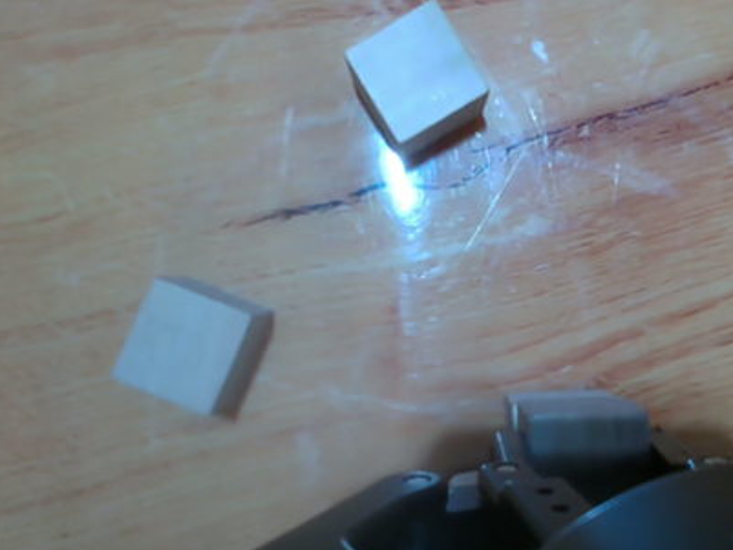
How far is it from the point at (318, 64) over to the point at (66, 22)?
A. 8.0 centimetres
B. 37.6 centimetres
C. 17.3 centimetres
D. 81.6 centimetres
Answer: A.
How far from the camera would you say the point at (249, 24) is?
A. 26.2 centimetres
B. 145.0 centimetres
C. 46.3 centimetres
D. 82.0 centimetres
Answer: A.
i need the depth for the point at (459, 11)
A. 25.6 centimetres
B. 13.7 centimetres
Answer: A.
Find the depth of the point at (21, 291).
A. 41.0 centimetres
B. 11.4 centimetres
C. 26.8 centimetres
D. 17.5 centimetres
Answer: C.
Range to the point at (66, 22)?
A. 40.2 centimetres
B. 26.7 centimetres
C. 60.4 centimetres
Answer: B.
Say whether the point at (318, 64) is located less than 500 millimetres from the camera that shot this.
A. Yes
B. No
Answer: A.
